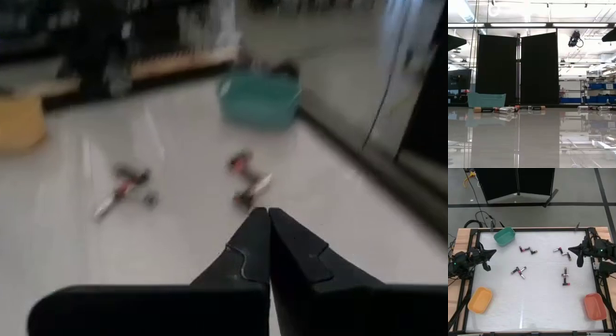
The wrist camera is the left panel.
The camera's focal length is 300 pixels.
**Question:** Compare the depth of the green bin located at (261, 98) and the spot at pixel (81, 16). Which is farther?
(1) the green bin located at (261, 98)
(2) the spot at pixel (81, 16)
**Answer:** (1)

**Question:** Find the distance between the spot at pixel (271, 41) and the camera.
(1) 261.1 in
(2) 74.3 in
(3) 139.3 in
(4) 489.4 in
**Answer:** (3)

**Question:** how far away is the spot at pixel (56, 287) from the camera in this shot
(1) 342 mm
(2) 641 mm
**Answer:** (1)

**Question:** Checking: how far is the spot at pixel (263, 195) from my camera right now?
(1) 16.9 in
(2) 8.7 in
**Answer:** (1)

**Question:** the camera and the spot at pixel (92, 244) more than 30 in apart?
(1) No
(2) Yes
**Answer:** (1)

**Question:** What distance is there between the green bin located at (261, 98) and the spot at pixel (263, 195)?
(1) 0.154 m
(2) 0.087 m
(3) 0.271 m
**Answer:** (3)

